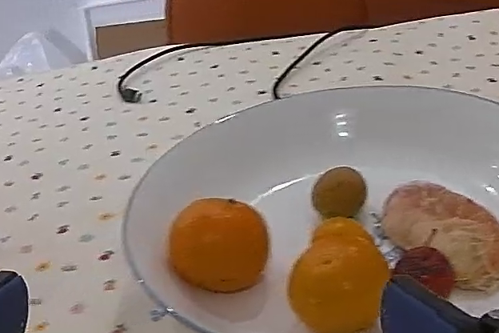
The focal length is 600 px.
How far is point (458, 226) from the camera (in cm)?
23.0
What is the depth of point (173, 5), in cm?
60.7
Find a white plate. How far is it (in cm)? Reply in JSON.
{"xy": [265, 154], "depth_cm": 32.1}
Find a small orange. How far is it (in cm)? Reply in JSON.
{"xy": [217, 245], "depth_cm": 23.5}
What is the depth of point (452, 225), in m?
0.232
